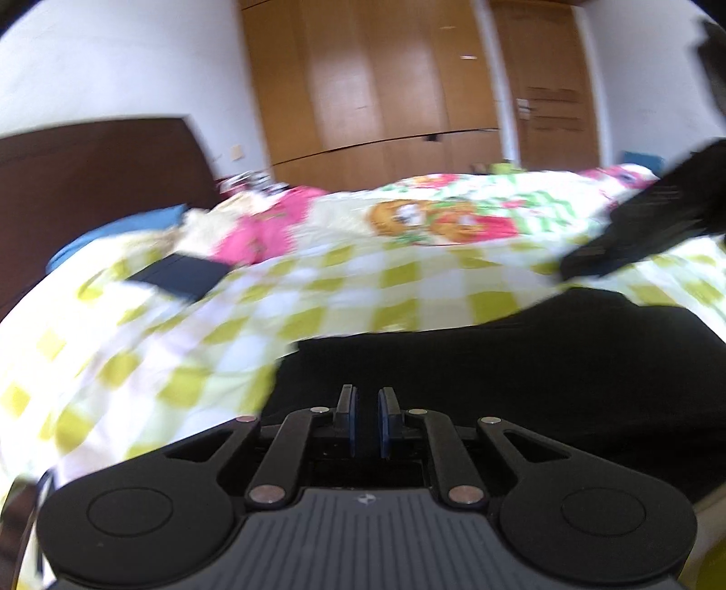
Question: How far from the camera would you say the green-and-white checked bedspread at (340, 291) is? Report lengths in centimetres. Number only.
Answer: 45.3

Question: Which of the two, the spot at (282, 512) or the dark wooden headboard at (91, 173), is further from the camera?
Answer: dark wooden headboard at (91, 173)

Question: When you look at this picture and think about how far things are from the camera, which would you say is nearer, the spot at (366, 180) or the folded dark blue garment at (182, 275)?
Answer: folded dark blue garment at (182, 275)

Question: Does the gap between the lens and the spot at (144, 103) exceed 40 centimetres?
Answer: Yes.

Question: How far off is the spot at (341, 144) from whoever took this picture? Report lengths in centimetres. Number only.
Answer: 209.3

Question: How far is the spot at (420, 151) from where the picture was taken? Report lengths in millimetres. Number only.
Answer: 2074

